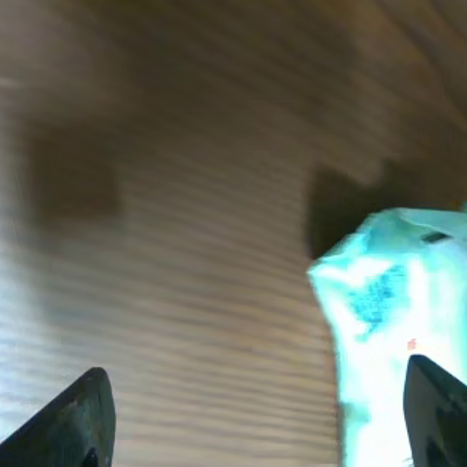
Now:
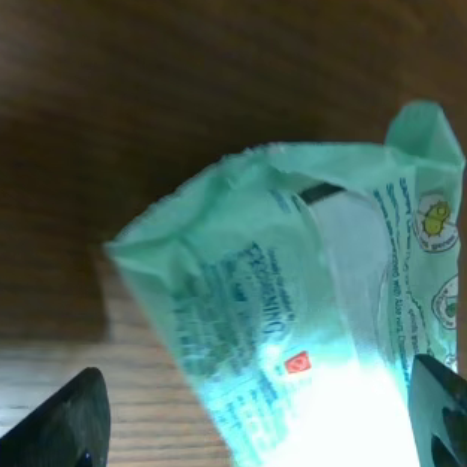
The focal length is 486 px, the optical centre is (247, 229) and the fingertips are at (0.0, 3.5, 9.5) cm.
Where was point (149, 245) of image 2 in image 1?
[341, 261]
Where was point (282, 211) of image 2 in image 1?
[414, 246]
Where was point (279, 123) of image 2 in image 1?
[394, 194]
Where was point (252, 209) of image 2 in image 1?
[397, 244]
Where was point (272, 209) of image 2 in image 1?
[408, 245]
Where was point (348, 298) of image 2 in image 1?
[447, 303]
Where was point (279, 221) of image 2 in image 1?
[413, 252]
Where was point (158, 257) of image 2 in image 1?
[345, 268]
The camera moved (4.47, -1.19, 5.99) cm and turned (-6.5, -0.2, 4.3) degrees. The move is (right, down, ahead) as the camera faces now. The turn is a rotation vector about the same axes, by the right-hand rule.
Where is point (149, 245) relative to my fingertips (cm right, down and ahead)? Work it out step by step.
Same point in image 1: (341, 261)
Lens distortion: small
With the camera's turn undone = (341, 261) rotated by (6.5, 0.2, -4.3) degrees = (343, 199)
Parallax in x = 343 - 149 = 194 px
Pixels from centre = 343 - 247 = 96 px
Depth = (focal length · move right - pixels from centre · move ahead) / parallax = (486 · 4.47 - 96 · 5.99) / 194 = (2172.42 - 575.04) / 194 = 1597.38 / 194 = 8.2 cm
Right of the camera = (x - centre x) · depth / focal length = (149 - 247) · 8.2 / 486 = -1.7 cm
Down from the camera = (y - centre y) · depth / focal length = (245 - 229) · 8.2 / 486 = 0.3 cm
From the fingertips = (right, down, depth) - fingertips = (-1.7, 0.3, 8.2) - (0.0, 3.5, 9.5) = (-1.7, -3.2, -1.3) cm
Between the fingers? no
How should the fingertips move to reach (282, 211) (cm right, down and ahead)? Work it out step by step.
Same point in image 1: (414, 246)
Lens distortion: small
With the camera's turn undone = (414, 246) rotated by (6.5, 0.2, -4.3) degrees = (415, 178)
Parallax in x = 415 - 282 = 133 px
Pixels from centre = 415 - 247 = 168 px
Depth = (focal length · move right - pixels from centre · move ahead) / parallax = (486 · 4.47 - 168 · 5.99) / 133 = (2172.42 - 1006.32) / 133 = 1166.1 / 133 = 8.8 cm
Right of the camera = (x - centre x) · depth / focal length = (282 - 247) · 8.8 / 486 = 0.6 cm
Down from the camera = (y - centre y) · depth / focal length = (211 - 229) · 8.8 / 486 = -0.3 cm
From the fingertips = (right, down, depth) - fingertips = (0.6, -0.3, 8.8) - (0.0, 3.5, 9.5) = (0.6, -3.8, -0.7) cm
Between the fingers? no
